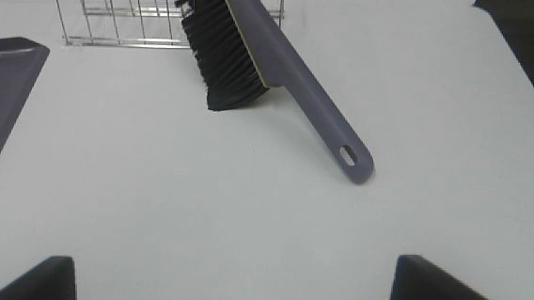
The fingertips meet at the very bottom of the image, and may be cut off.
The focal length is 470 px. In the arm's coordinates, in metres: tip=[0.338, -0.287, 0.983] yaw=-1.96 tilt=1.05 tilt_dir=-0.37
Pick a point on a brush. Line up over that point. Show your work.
Brush: at (261, 46)
Where the gripper would land: below the picture
Offset right in the picture ≈ 0.032 m
Offset up in the picture ≈ 0.356 m
Picture right, in the arm's axes = (cos(yaw), sin(yaw)) = (cos(-1.96), sin(-1.96)) = (-0.379, -0.925)
Picture up, in the arm's axes = (-sin(yaw), cos(yaw)) = (0.925, -0.379)
Move = offset right × picture right + offset up × picture up = 0.032 × (-0.379, -0.925) + 0.356 × (0.925, -0.379) = (0.317, -0.165) m
Goal = tip + move = (0.338, -0.287) + (0.317, -0.165) = (0.655, -0.452) m
Distance to move = √(0.317² + (-0.165)²) = 0.357 m
Lined up to begin with (within 0.02 m)? 0.357 ≥ 0.02, so no
